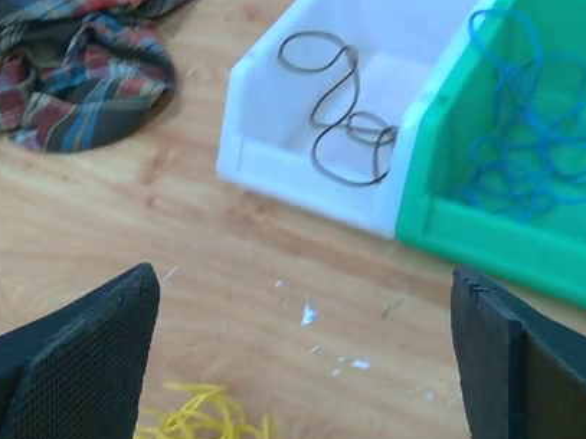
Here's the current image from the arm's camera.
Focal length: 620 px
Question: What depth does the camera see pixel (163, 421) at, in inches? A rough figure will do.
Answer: 13 inches.

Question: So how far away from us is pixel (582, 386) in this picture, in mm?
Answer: 76 millimeters.

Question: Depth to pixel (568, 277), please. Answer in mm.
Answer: 288 millimeters.

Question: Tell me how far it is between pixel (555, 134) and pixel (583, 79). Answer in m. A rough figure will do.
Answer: 0.04 meters.

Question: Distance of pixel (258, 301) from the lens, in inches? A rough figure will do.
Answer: 14 inches.

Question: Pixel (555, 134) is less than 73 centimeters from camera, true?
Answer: Yep.

